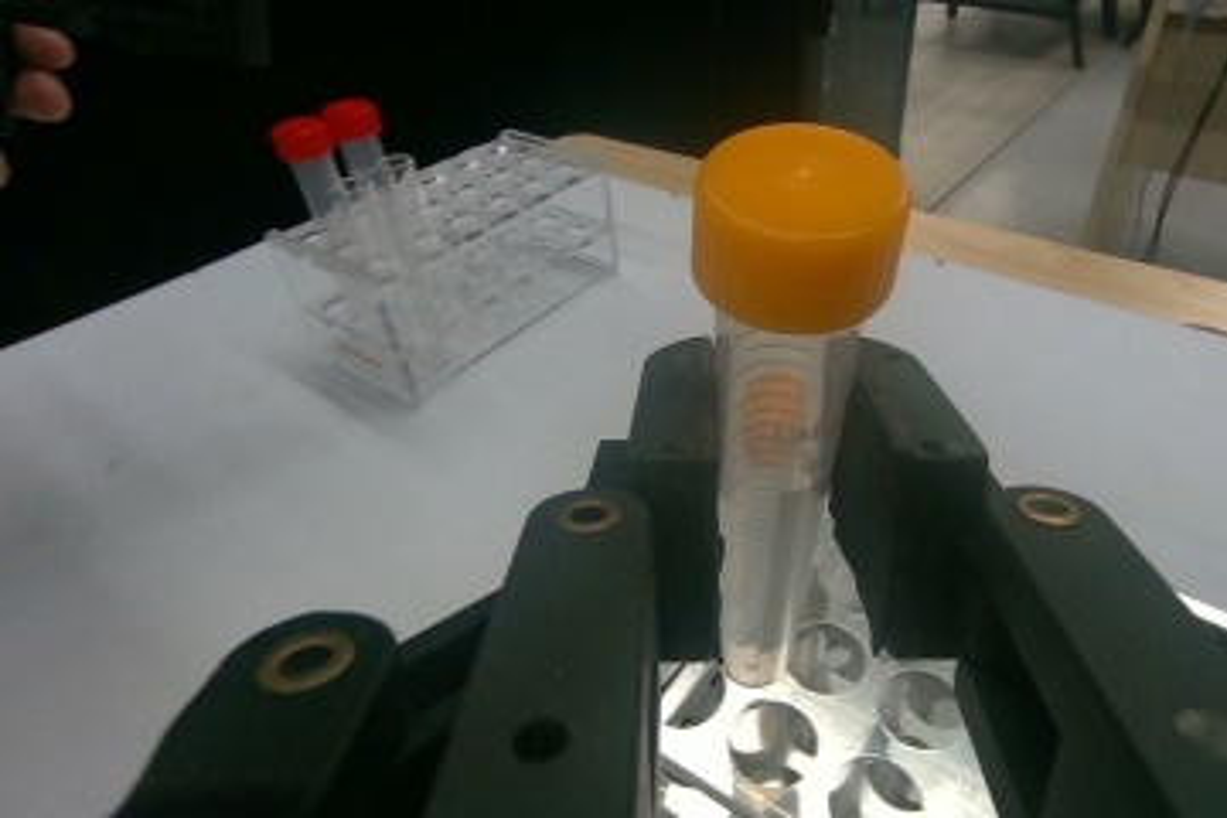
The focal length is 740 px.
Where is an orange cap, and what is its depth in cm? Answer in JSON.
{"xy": [799, 195], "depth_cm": 6.7}
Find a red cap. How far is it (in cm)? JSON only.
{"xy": [305, 144], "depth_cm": 29.7}
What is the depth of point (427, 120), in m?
0.918
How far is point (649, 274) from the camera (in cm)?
44.8
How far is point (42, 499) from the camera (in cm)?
31.8
